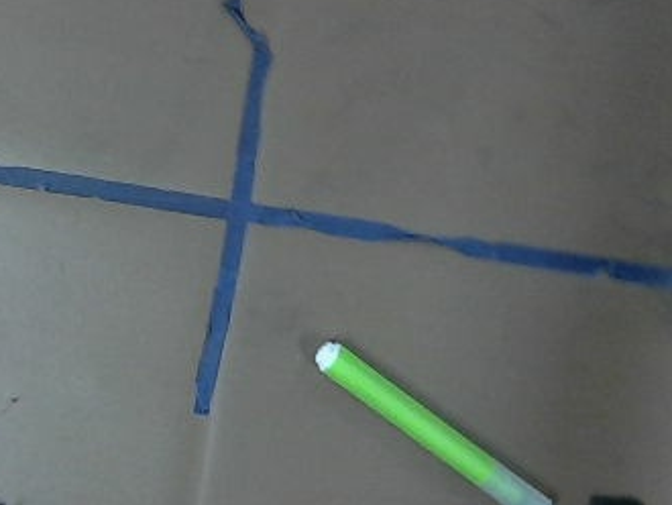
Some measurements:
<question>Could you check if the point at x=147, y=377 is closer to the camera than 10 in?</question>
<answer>Nope</answer>
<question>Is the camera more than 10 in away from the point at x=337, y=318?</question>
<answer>Yep</answer>
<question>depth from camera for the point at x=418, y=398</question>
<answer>The point at x=418, y=398 sits about 18.5 in away.</answer>
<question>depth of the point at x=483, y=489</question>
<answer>18.6 in or so.</answer>
